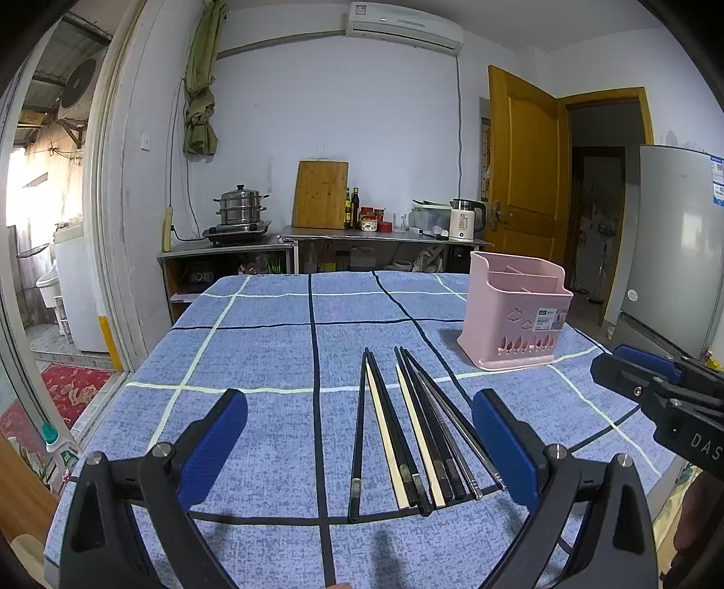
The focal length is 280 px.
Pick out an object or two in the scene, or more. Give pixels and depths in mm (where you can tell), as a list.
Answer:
- blue checked tablecloth (254, 354): 352 mm
- kettle (466, 220): 1391 mm
- metal counter (385, 236): 1435 mm
- fridge (674, 245)
- steamer pot (240, 209): 1305 mm
- wooden door (525, 168): 1404 mm

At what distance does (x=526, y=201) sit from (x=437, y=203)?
2.073 ft

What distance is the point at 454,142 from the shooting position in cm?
163.1

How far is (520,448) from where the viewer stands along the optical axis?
67 mm

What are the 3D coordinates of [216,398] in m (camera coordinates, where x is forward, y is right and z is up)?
(0.263, -0.153, -0.094)

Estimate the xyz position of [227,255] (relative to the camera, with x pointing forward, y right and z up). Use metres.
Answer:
(1.392, -0.718, 0.308)

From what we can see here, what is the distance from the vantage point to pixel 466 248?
162.7 cm

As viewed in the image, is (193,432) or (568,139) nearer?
(193,432)

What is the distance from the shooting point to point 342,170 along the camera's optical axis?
156.7 cm

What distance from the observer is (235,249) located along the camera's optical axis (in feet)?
4.023

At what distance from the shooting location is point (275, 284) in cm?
62.0

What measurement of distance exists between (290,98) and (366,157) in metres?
0.660

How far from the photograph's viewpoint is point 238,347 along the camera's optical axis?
14.25 inches

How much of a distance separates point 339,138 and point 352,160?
17.3cm

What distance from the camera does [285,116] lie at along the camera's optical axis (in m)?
1.415

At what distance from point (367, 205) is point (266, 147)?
77.3cm

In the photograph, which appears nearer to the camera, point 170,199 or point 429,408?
point 429,408

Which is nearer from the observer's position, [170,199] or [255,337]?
[255,337]
